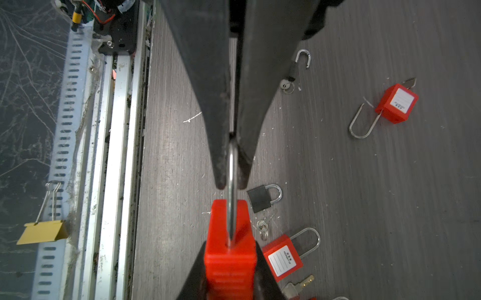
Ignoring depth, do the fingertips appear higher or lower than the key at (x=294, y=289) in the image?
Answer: higher
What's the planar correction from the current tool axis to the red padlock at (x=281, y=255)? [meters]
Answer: right by 0.073, down by 0.136
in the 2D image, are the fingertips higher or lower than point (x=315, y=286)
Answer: higher
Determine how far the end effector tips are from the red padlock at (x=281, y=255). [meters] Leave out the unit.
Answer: 0.175
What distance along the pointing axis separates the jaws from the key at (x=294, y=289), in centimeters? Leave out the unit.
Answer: 7.0
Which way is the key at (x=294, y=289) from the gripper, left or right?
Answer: right
